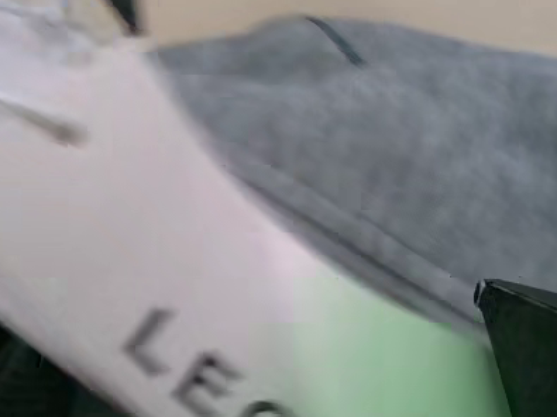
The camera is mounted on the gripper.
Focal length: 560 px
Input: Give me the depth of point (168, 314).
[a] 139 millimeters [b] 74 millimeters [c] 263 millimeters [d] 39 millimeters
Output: [b] 74 millimeters
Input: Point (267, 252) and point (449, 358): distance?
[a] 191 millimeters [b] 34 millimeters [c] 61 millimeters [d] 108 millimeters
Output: [b] 34 millimeters
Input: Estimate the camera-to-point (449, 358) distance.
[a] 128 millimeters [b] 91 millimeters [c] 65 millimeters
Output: [b] 91 millimeters
